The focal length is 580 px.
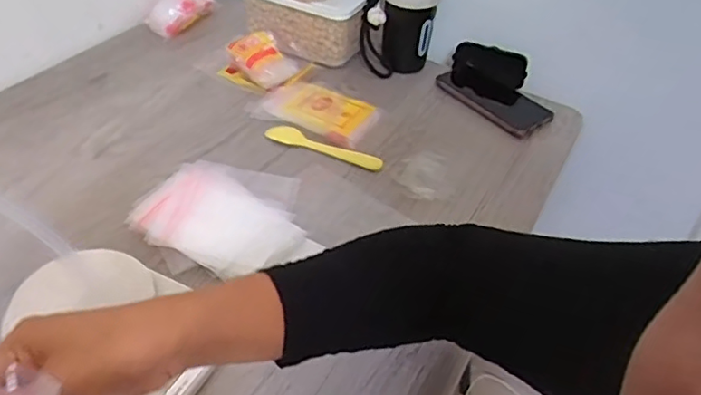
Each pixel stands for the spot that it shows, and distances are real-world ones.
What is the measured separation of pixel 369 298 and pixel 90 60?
2.104 ft

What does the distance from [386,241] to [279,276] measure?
0.09 m

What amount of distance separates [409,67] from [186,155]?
1.275ft

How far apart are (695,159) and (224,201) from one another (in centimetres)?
64.3

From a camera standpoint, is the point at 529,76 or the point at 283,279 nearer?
the point at 283,279

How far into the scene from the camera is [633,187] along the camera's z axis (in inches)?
33.75

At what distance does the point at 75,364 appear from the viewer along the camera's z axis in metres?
0.32

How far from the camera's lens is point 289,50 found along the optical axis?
2.889 feet

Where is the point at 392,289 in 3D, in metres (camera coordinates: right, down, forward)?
(0.032, 0.070, 0.448)

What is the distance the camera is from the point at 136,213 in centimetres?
60.7

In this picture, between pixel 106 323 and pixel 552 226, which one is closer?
pixel 106 323

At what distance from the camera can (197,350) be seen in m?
0.36

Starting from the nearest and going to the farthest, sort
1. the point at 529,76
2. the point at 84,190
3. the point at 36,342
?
1. the point at 36,342
2. the point at 84,190
3. the point at 529,76

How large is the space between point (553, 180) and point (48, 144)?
0.64 meters

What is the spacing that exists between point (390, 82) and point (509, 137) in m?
0.19

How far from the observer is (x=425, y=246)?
0.46 metres

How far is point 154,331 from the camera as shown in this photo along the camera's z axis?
33.7 cm

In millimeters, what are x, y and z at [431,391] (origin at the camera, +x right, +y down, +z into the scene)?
(69, 164, 495)

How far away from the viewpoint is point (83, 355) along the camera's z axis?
0.32 m

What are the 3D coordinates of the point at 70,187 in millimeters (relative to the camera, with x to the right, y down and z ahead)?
(-323, -11, 675)

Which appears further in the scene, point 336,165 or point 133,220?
point 336,165

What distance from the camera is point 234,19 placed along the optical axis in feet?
3.23

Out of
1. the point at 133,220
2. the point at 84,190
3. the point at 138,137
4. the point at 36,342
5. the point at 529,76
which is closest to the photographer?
the point at 36,342
